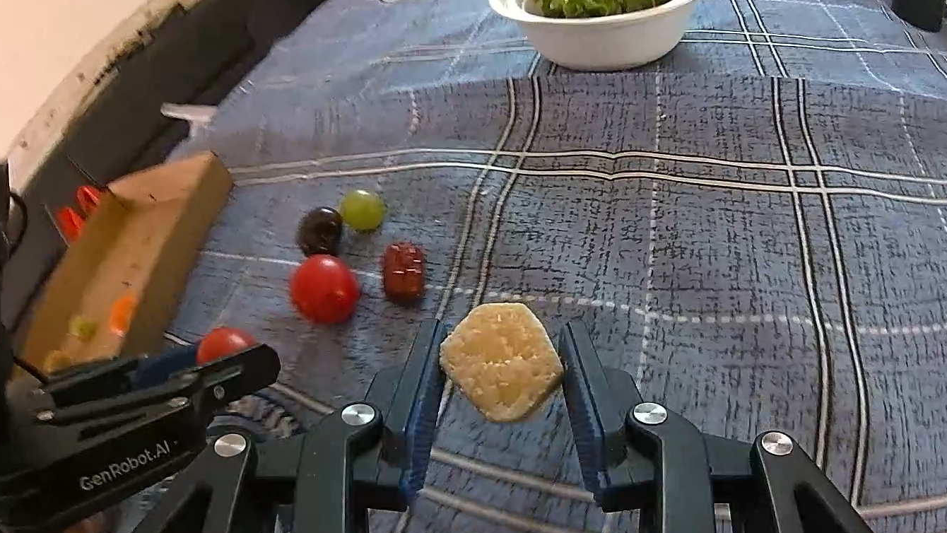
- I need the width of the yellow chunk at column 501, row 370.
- ~2.6 cm
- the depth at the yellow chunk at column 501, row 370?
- ~10.3 cm
